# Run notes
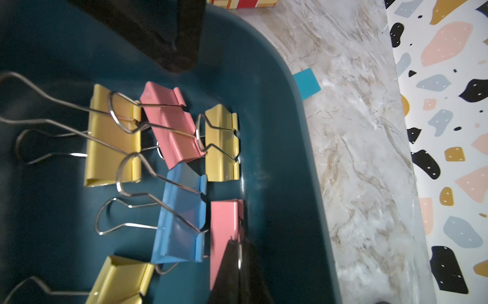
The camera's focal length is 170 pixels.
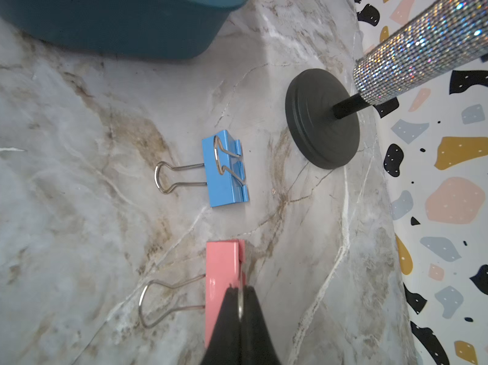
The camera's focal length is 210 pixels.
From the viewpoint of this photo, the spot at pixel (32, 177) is 111 mm away.
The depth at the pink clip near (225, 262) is 108 mm.
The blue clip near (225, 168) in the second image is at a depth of 147 mm.
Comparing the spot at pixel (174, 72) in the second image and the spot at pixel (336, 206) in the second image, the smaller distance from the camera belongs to the spot at pixel (174, 72) in the second image.
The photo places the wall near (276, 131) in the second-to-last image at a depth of 111 mm.
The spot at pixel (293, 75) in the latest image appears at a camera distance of 241 mm.
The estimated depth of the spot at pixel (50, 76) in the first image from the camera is 95 mm.
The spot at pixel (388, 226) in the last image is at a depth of 290 mm.
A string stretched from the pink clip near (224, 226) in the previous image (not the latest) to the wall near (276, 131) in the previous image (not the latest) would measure 65 mm.
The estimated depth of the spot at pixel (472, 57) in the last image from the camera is 118 mm.
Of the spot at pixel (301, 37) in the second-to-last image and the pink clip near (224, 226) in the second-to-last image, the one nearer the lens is the pink clip near (224, 226) in the second-to-last image.
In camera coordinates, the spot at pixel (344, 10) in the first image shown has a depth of 275 mm.
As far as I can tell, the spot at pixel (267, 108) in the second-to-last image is 115 mm from the camera.
